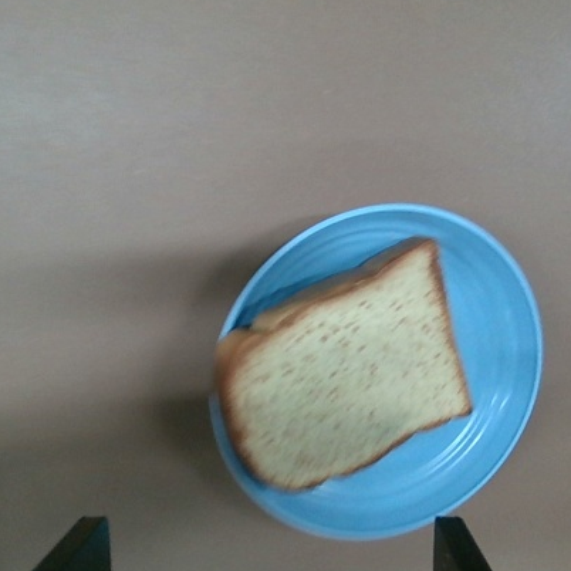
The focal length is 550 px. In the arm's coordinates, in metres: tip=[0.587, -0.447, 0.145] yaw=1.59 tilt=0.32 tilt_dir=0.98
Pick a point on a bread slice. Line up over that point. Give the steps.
Bread slice: pixel (350, 370)
Where the gripper would land: (226, 387)
Gap right in the picture ≈ 0.066 m
Gap up in the picture ≈ 0.000 m
Picture right, in the arm's axes = (cos(yaw), sin(yaw)) = (cos(1.59), sin(1.59)) = (-0.019, 1.000)
Picture up, in the arm's axes = (-sin(yaw), cos(yaw)) = (-1.000, -0.019)
Move = gap right × picture right + gap up × picture up = 0.066 × (-0.019, 1.000) + 0.000 × (-1.000, -0.019) = (-0.001, 0.066) m
New position = tip + move = (0.587, -0.447) + (-0.001, 0.066) = (0.586, -0.381) m
Distance to move = √((-0.001)² + 0.066²) = 0.066 m
Already lined up (within 0.02 m)? 0.066 ≥ 0.02, so no
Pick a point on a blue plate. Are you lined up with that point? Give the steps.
Blue plate: pixel (428, 476)
Where the gripper would land: (226, 387)
Gap right in the picture ≈ 0.125 m
Gap up in the picture ≈ -0.086 m
Picture right, in the arm's axes = (cos(yaw), sin(yaw)) = (cos(1.59), sin(1.59)) = (-0.019, 1.000)
Picture up, in the arm's axes = (-sin(yaw), cos(yaw)) = (-1.000, -0.019)
Move = gap right × picture right + gap up × picture up = 0.125 × (-0.019, 1.000) + (-0.086) × (-1.000, -0.019) = (0.084, 0.127) m
New position = tip + move = (0.587, -0.447) + (0.084, 0.127) = (0.671, -0.320) m
Distance to move = √(0.084² + 0.127²) = 0.152 m
Lined up (within 0.02 m)? 0.152 ≥ 0.02, so no
